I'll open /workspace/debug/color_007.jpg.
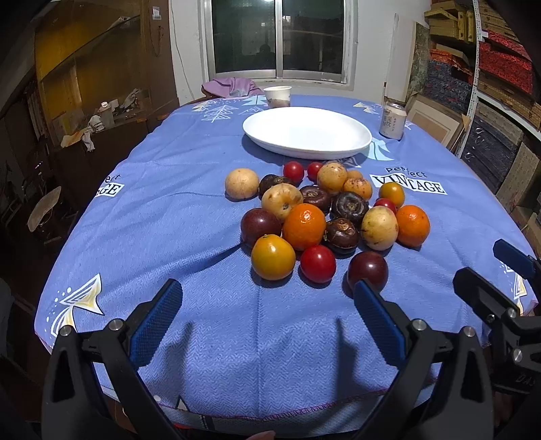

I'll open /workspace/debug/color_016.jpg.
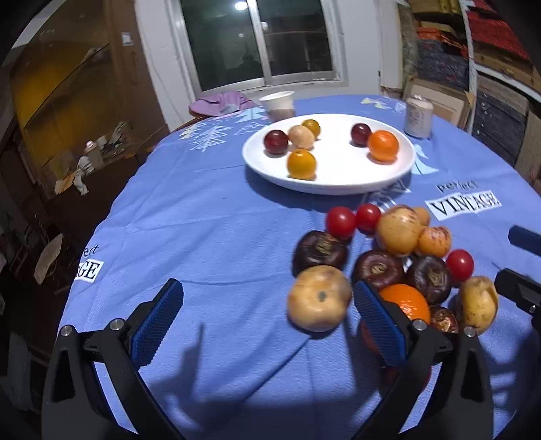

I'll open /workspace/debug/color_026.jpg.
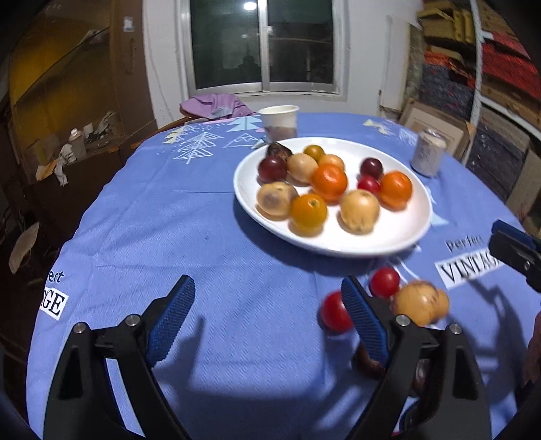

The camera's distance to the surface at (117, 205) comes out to 10.5 in.
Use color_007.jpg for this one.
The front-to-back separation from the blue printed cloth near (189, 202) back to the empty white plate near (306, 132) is 6.1 in.
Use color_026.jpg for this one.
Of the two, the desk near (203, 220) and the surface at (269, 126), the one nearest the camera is the desk near (203, 220).
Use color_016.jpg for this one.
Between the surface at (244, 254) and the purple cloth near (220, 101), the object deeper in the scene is the purple cloth near (220, 101).
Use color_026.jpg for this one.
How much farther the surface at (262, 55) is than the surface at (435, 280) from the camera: 37.3 in.
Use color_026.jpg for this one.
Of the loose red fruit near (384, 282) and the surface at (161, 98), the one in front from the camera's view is the loose red fruit near (384, 282).
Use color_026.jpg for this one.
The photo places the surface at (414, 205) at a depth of 8.7 in.
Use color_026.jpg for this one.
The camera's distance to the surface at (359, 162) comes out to 12.4 in.
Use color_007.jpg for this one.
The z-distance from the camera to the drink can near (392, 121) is 15.9 in.
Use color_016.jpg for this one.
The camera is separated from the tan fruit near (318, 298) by 4.6 in.
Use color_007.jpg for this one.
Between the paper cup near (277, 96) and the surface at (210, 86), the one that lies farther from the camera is the surface at (210, 86).
